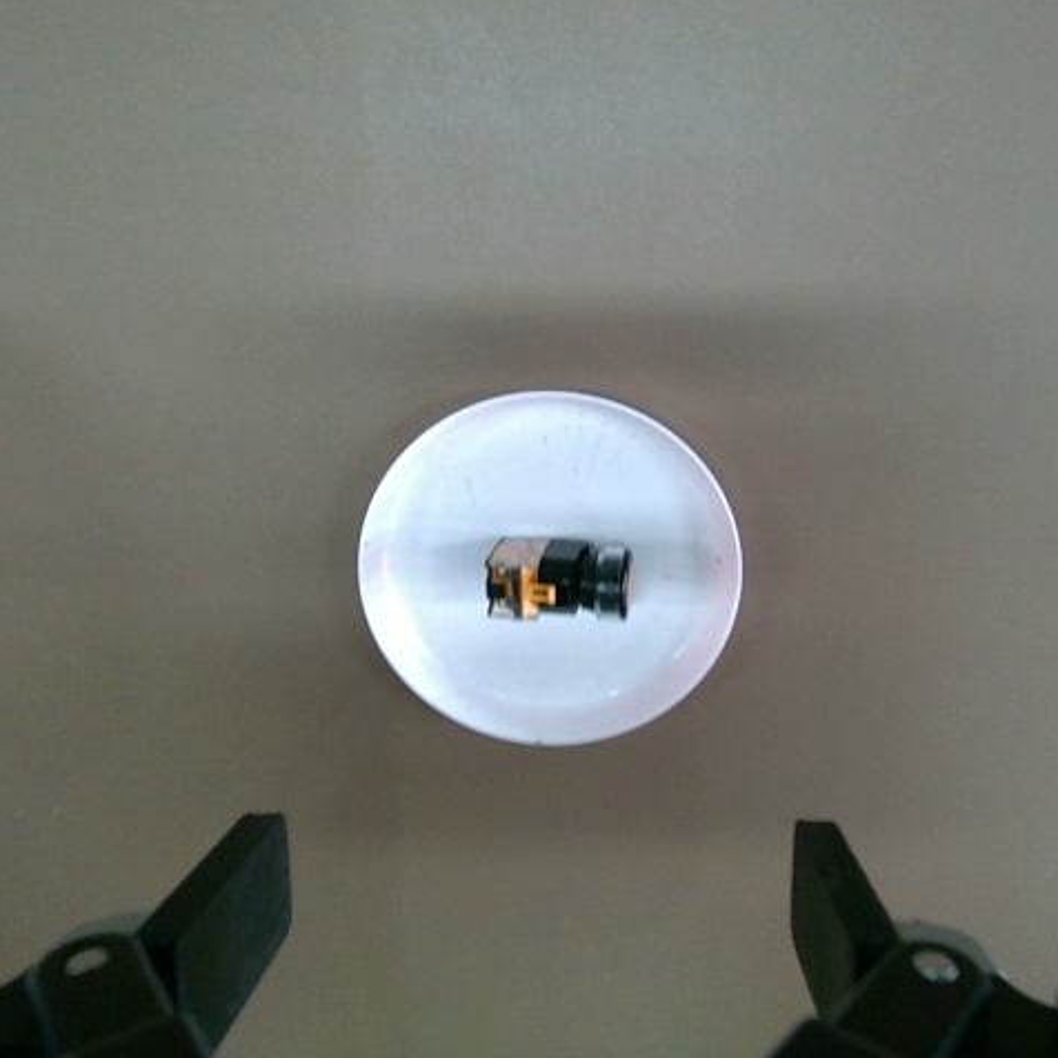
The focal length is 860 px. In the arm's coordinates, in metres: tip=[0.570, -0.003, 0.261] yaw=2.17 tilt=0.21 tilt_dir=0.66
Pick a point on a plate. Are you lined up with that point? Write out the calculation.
Plate: pixel (534, 463)
Spot straight below the gripper: (570, 478)
Error right in the image ≈ -0.017 m
Error up in the image ≈ 0.008 m
Image right, in the arm's axes = (cos(yaw), sin(yaw)) = (cos(2.17), sin(2.17)) = (-0.564, 0.826)
Image up, in the arm's axes = (-sin(yaw), cos(yaw)) = (-0.826, -0.564)
Move = error right · image right + error up · image up = -0.017 · (-0.564, 0.826) + 0.008 · (-0.826, -0.564) = (0.003, -0.019) m
Goal = tip + move = (0.570, -0.003) + (0.003, -0.019) = (0.573, -0.022) m
Distance to move = √(0.003² + (-0.019)²) = 0.019 m
Lined up (within 0.02 m)? 0.019 < 0.02, so yes
